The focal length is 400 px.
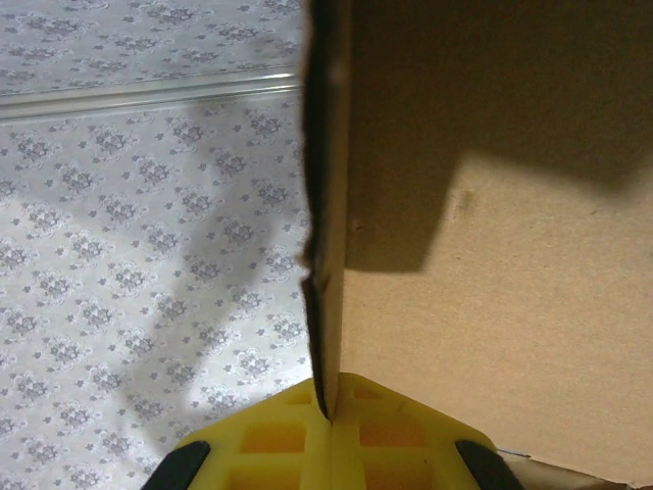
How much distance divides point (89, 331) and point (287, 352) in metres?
0.343

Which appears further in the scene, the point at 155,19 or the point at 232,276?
the point at 232,276

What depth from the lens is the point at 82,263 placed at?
673 mm

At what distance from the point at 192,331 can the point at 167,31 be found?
1.505 ft

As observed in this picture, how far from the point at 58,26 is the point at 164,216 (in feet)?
0.998

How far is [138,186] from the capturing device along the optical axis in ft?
2.188

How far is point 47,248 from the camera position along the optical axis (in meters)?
0.670

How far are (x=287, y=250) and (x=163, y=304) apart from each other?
232mm

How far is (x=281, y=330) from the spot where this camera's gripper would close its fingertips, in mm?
613

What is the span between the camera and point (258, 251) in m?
0.681

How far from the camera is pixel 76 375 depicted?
26.92 inches

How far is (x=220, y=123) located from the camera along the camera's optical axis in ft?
2.177

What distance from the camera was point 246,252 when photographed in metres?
0.680

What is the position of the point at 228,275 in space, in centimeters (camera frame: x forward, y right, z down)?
(68.2, -17.1, 5.1)

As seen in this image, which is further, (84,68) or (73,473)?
(73,473)

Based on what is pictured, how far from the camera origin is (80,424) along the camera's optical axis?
0.689 meters

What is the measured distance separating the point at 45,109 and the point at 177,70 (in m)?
0.241

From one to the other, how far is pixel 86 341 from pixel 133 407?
0.462 feet

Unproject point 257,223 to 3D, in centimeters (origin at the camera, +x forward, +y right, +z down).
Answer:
(67.8, -11.9, -3.8)

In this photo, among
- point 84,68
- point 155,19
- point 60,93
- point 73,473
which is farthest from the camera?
point 73,473

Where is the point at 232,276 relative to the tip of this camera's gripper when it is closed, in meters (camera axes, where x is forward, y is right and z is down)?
(0.589, -0.165, 0.017)

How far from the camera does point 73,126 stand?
2.153 feet

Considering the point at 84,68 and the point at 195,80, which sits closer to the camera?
the point at 84,68

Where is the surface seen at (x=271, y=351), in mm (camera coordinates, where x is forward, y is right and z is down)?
(693, -97, 185)

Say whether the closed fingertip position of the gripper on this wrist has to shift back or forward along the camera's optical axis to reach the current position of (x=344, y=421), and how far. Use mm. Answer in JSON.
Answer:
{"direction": "back", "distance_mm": 22}

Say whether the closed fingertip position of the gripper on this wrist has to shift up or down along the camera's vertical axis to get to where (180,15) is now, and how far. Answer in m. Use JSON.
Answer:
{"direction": "up", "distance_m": 0.295}

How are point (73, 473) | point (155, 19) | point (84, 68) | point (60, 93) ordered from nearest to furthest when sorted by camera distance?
point (155, 19) < point (84, 68) < point (60, 93) < point (73, 473)
